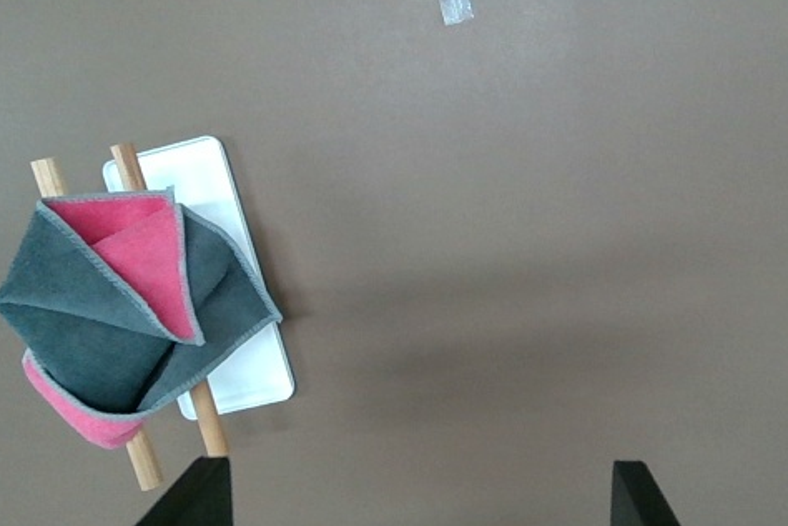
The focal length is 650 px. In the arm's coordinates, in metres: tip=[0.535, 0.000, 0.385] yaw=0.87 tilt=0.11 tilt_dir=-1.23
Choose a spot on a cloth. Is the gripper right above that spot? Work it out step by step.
Cloth: at (130, 295)
Where the gripper would land: (478, 218)
Gap right in the picture ≈ -0.215 m
Gap up in the picture ≈ -0.019 m
Picture right, in the arm's axes = (cos(yaw), sin(yaw)) = (cos(0.87), sin(0.87)) = (0.645, 0.764)
Picture up, in the arm's axes = (-sin(yaw), cos(yaw)) = (-0.764, 0.645)
Move = gap right × picture right + gap up × picture up = -0.215 × (0.645, 0.764) + (-0.019) × (-0.764, 0.645) = (-0.124, -0.177) m
Target = tip + move = (0.535, 0.000) + (-0.124, -0.177) = (0.411, -0.177) m
Length of the move = √((-0.124)² + (-0.177)²) = 0.216 m
Lined up (within 0.02 m)? 0.216 ≥ 0.02, so no
